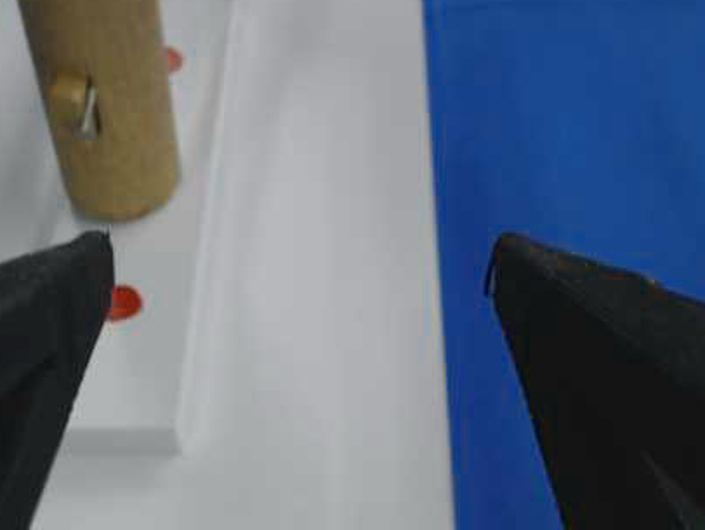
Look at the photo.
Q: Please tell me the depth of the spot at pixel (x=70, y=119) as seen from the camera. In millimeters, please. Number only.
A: 346
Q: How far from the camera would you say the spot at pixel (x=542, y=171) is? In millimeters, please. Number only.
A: 437
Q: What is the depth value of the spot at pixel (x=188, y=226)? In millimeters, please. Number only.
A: 397
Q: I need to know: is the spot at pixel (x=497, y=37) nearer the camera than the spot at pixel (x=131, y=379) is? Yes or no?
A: no
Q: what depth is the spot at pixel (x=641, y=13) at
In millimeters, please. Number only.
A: 493
